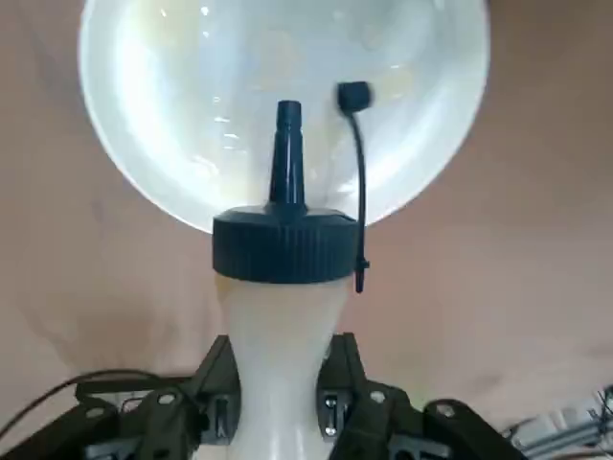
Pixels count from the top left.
- camera depth of pixel 89,60: 15.2 centimetres
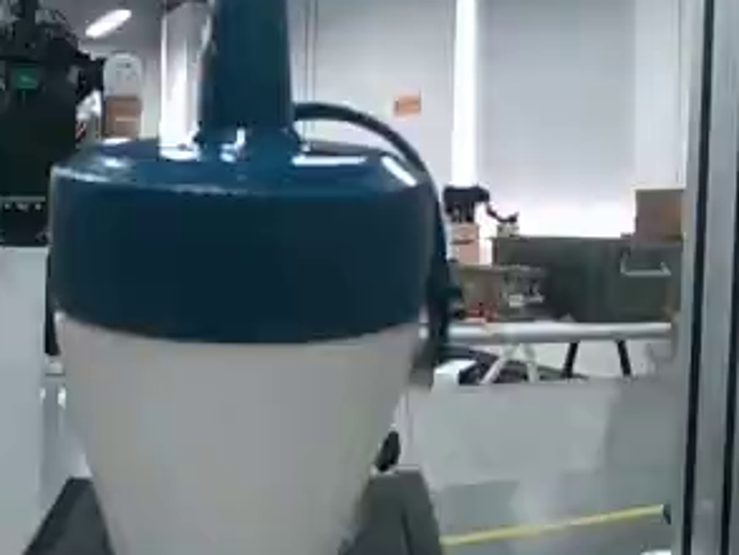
- camera depth of pixel 649,261: 273.4 centimetres
